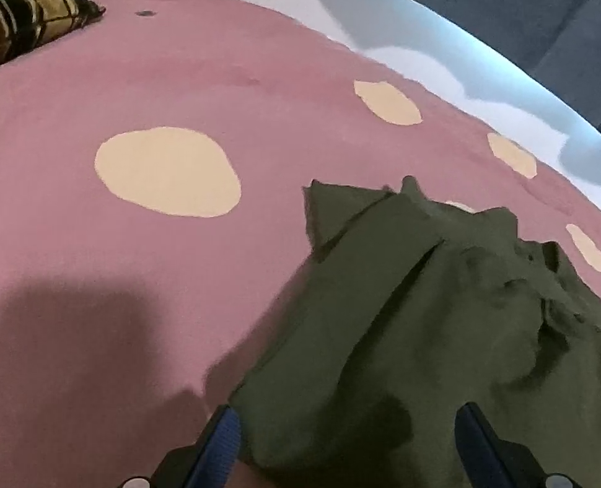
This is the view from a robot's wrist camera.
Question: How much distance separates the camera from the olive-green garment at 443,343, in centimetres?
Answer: 17.8 centimetres.

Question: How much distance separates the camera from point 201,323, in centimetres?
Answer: 16.8 centimetres.

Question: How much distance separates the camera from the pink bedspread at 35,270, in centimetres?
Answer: 15.2 centimetres.

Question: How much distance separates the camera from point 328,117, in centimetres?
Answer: 37.3 centimetres.

